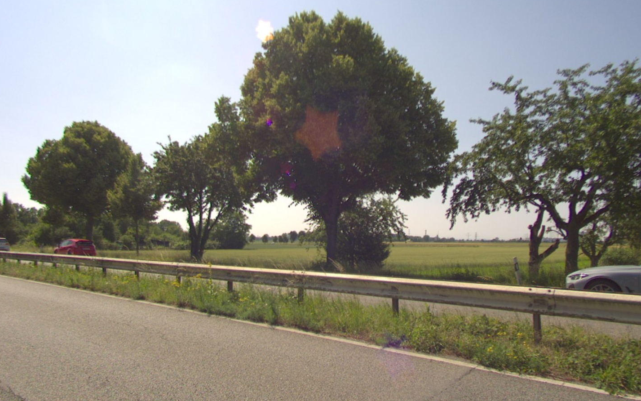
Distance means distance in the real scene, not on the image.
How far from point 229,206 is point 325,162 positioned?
372 inches

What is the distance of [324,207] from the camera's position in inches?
1027

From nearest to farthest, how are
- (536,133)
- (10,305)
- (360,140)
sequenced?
(10,305) < (536,133) < (360,140)

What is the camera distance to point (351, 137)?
20.6m

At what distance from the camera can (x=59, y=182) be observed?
47.7m

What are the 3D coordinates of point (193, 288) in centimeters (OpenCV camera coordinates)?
(-263, 176, 908)

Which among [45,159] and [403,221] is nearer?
[403,221]

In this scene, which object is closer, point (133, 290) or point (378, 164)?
point (133, 290)

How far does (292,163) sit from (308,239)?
14802mm

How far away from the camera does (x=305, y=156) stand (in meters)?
23.3

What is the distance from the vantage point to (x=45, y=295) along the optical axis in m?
10.6

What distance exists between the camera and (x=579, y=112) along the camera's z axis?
14.9 meters

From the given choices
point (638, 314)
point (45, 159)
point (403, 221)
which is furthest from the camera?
point (45, 159)

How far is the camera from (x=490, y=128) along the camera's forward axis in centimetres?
1660

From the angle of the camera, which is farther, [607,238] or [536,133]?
[607,238]

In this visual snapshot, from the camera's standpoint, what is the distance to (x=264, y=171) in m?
27.6

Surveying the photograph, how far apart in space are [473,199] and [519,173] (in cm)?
212

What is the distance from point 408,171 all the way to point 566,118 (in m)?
8.32

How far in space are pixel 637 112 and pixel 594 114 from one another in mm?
3395

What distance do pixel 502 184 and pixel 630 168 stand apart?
4.12 meters

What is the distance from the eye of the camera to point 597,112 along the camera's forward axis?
56.3ft

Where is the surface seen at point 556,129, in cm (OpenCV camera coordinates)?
(812, -236, 1589)

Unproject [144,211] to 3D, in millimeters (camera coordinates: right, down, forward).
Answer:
(-17254, 1084, 43369)
